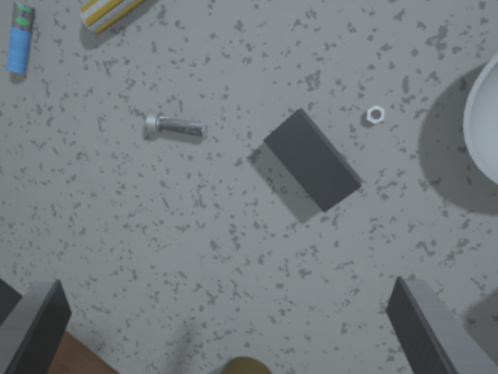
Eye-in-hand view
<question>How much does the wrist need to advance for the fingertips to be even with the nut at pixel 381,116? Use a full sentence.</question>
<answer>The fingertips would draw even with the nut at pixel 381,116 after a forward move of 154 millimetres.</answer>
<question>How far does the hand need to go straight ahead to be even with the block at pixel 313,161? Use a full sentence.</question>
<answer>In the gripper's forward direction, the gap from the tips to the block at pixel 313,161 measures 142 millimetres.</answer>
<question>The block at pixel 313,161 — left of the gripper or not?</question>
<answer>No.</answer>
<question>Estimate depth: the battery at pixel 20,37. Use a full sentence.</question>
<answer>The range from the camera to the battery at pixel 20,37 is 286 millimetres.</answer>
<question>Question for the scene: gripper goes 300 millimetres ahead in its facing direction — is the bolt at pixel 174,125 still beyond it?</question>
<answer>No.</answer>
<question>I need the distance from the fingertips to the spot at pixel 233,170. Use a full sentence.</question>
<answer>From the end effector fingertips to the spot at pixel 233,170 it is 186 millimetres.</answer>
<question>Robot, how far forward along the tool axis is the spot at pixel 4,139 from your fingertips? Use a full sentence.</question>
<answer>The spot at pixel 4,139 lies ahead of the gripper tips, along the gripper axis, by 244 millimetres.</answer>
